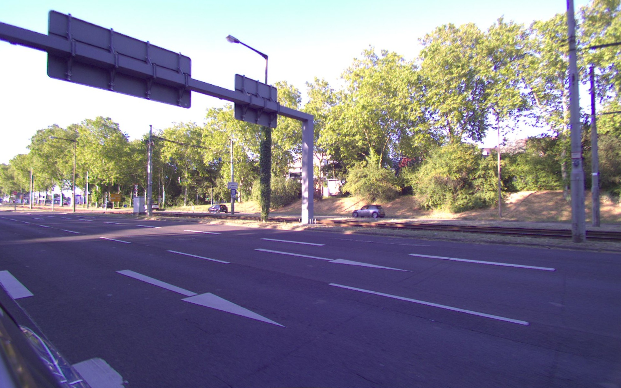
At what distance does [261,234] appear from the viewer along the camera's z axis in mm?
12576

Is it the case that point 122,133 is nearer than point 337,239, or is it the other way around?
point 337,239

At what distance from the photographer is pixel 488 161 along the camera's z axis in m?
35.1

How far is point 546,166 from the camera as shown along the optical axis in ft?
113

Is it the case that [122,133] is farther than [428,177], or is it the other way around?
[122,133]

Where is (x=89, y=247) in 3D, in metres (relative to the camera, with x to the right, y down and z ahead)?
(-6.44, 1.58, 9.61)

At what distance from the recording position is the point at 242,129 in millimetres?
50734

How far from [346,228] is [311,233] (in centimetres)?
223

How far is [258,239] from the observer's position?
11.1 meters

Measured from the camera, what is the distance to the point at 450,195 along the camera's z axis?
35.2m

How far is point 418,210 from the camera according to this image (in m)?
37.0

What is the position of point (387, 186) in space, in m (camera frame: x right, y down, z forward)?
(10.71, -0.85, 42.14)

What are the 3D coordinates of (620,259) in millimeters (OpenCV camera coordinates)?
(6483, 1336, 6655)

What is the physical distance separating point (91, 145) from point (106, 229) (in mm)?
64083

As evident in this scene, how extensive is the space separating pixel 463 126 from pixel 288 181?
2763 cm

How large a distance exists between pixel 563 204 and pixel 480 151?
8.95 m

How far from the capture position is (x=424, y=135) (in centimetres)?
4342

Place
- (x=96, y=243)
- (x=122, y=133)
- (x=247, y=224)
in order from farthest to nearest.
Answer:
(x=122, y=133) > (x=247, y=224) > (x=96, y=243)

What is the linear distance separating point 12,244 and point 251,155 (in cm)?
5497

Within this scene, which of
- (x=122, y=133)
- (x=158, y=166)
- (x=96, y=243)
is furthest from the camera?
(x=158, y=166)

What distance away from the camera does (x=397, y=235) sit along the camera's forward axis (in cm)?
1180

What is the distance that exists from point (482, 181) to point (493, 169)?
1552 mm

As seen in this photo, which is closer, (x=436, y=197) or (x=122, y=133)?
(x=436, y=197)
